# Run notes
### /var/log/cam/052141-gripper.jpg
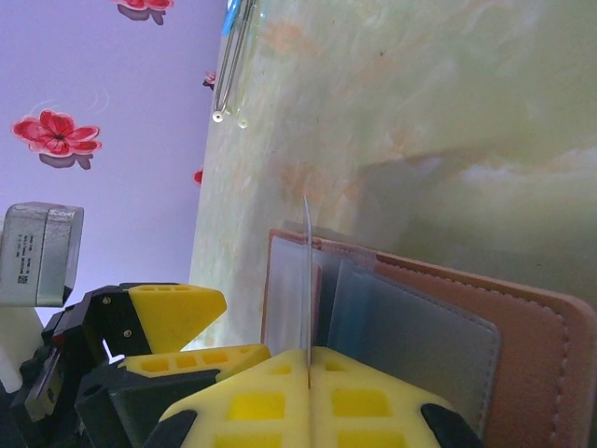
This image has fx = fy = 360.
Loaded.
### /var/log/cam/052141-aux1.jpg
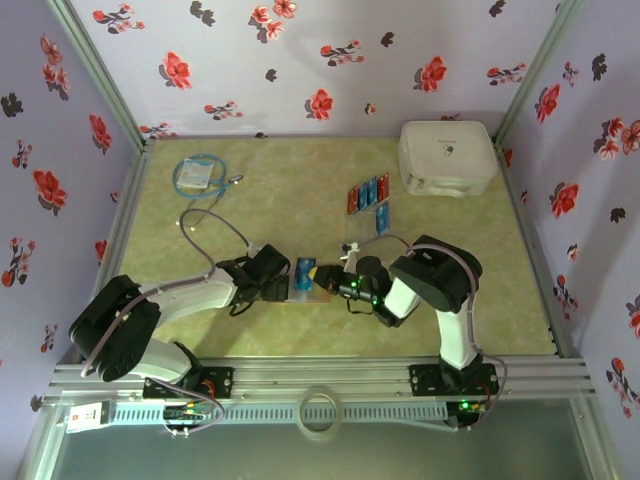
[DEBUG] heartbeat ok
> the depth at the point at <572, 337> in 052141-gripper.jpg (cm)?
6.1
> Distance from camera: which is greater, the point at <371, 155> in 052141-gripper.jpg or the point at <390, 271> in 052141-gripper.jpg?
point at <371, 155> in 052141-gripper.jpg
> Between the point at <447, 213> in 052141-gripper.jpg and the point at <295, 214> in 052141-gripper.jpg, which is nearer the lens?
point at <447, 213> in 052141-gripper.jpg
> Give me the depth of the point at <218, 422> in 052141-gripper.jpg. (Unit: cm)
6.1
